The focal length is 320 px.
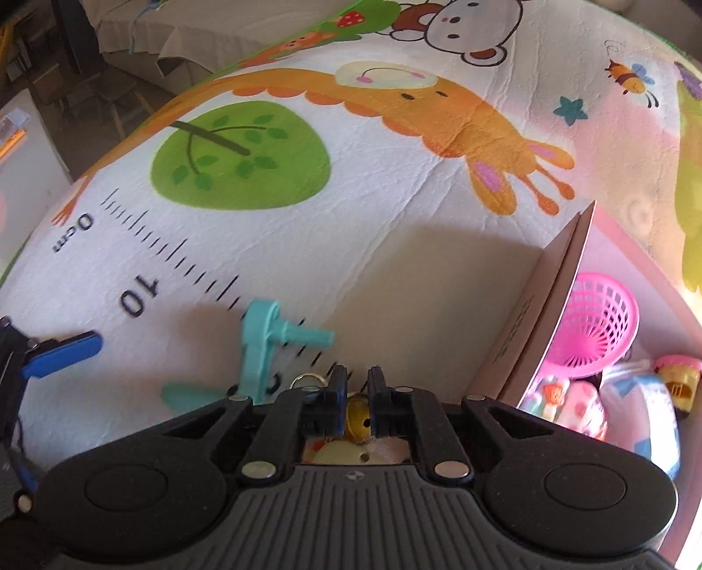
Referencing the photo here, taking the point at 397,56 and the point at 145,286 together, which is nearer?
the point at 145,286

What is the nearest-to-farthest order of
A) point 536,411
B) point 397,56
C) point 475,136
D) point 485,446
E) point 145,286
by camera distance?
point 485,446, point 536,411, point 145,286, point 475,136, point 397,56

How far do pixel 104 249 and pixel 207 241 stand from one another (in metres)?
0.09

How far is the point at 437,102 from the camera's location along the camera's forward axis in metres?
0.31

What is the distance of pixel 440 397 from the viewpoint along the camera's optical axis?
0.574ft

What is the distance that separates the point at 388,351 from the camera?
18.4cm

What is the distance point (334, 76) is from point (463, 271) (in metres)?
0.26

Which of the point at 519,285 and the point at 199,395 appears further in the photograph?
the point at 519,285

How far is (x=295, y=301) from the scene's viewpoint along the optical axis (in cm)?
19.1

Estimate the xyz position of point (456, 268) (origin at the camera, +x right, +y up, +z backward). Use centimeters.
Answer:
(6.8, 1.8, -21.3)

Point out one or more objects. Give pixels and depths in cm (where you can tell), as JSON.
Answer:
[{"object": "yellow bell", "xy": [358, 419], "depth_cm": 12.8}, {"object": "pink mesh basket", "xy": [601, 325]}]

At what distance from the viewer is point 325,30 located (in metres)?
0.49

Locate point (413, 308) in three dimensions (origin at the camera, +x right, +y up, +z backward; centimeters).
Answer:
(3.5, -0.8, -19.6)

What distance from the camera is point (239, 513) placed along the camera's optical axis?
4.3 cm

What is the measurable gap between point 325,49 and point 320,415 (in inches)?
19.41

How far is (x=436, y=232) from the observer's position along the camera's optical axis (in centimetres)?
22.3

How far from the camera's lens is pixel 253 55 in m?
0.49

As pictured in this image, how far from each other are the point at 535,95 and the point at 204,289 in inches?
17.39
